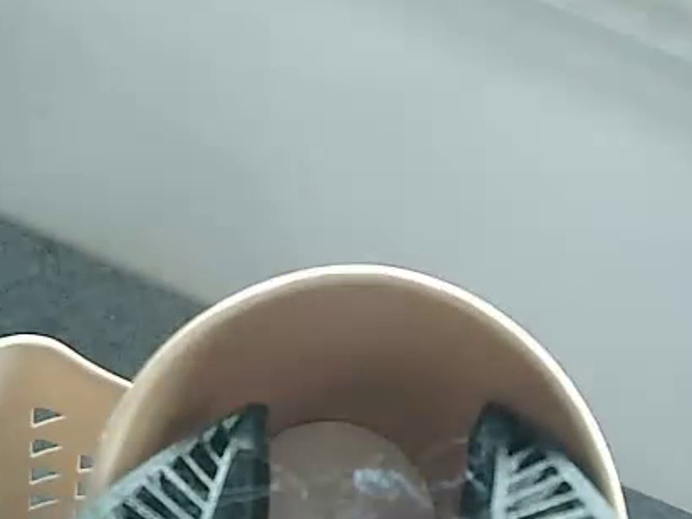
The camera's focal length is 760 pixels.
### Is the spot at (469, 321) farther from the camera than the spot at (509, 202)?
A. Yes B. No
B. No

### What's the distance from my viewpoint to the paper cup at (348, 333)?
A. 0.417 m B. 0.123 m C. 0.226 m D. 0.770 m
B. 0.123 m

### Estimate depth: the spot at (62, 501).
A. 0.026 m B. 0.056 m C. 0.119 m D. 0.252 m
D. 0.252 m

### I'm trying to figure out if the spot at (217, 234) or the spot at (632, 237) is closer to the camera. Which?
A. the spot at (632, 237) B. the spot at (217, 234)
A. the spot at (632, 237)

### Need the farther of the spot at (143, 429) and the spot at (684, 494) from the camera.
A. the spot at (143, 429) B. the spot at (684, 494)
B. the spot at (684, 494)

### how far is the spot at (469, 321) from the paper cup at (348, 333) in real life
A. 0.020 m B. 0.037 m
A. 0.020 m

